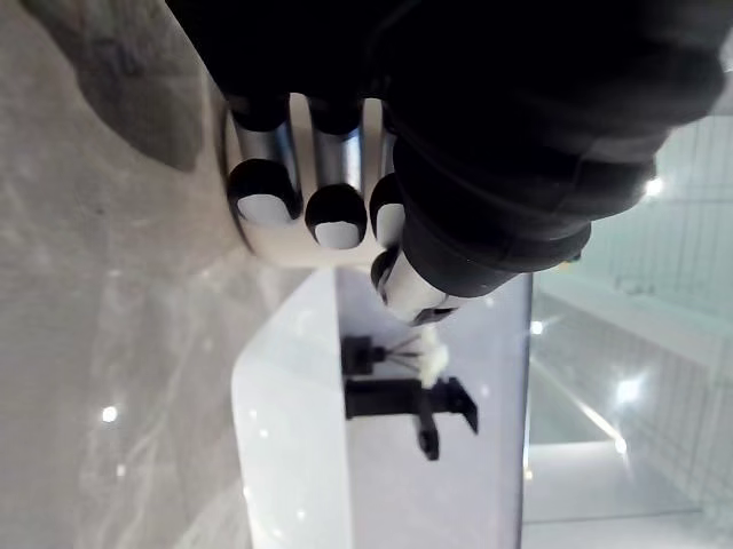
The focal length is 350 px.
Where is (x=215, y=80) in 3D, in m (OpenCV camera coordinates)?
(-0.036, -0.046, 0.077)

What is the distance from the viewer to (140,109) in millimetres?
90

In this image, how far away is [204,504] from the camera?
11.6 cm

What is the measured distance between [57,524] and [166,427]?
0.037 metres

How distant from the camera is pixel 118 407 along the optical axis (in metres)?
0.081

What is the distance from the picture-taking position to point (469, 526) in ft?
2.008

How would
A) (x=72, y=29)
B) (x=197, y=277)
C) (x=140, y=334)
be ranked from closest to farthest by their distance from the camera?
(x=72, y=29) → (x=140, y=334) → (x=197, y=277)

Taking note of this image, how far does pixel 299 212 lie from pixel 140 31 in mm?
62

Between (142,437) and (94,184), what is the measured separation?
63 mm

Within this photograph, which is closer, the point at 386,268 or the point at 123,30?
the point at 123,30

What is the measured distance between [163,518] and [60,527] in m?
0.037

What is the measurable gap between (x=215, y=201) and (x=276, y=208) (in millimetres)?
43

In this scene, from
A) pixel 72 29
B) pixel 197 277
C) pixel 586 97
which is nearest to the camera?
pixel 586 97

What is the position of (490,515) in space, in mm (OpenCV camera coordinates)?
(206, 411, 613)

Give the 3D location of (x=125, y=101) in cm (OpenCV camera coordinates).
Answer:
(-6.1, -4.5, 8.3)

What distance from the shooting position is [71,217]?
0.223 feet

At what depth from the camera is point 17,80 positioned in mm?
56

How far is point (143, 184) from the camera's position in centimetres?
9.1

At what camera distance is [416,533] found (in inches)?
23.74

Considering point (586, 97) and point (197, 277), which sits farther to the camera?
point (197, 277)

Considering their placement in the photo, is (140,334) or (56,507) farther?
(140,334)

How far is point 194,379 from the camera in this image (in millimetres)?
116

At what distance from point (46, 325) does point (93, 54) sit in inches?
2.26
